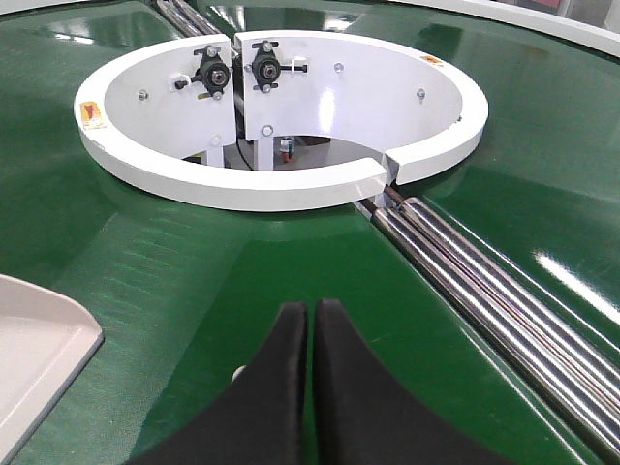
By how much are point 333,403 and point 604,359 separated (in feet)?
1.46

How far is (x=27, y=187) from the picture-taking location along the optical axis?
0.59 metres

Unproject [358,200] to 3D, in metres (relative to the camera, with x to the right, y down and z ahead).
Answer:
(0.063, -0.023, 0.599)

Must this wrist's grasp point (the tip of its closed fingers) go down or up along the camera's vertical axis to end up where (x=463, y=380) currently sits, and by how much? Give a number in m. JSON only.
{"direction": "down", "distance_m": 0.105}

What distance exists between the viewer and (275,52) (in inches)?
40.03

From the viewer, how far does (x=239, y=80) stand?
102.2cm

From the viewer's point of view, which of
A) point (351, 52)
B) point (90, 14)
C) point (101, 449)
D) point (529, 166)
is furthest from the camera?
point (90, 14)

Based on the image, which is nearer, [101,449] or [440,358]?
[101,449]

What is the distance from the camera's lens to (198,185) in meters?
0.55

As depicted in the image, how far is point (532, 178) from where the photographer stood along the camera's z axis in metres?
0.67

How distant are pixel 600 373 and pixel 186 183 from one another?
1.475 feet

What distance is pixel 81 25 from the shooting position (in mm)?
1118

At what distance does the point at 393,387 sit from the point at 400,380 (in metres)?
0.34

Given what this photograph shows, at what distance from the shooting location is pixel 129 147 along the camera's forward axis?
1.965 ft

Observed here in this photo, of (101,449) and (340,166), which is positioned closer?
(101,449)

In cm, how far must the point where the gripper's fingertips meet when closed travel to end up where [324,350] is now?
2.7

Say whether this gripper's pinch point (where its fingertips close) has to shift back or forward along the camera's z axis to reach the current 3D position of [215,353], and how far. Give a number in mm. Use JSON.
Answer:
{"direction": "forward", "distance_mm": 290}

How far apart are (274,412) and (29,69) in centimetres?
100.4

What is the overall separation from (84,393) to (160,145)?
61.1 cm

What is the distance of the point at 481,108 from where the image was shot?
755 mm

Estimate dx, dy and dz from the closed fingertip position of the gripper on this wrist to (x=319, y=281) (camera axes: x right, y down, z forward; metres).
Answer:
(0.010, 0.034, 0.365)

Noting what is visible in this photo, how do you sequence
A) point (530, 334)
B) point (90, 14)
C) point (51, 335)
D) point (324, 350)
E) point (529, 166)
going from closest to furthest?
point (324, 350), point (51, 335), point (530, 334), point (529, 166), point (90, 14)

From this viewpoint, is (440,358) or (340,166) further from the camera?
(340,166)

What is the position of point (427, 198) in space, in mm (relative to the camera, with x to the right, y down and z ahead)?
(154, -26, 624)

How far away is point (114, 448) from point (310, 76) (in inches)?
33.91

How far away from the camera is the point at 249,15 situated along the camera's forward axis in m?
1.29

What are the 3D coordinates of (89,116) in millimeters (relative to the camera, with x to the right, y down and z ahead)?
(-299, -139, 660)
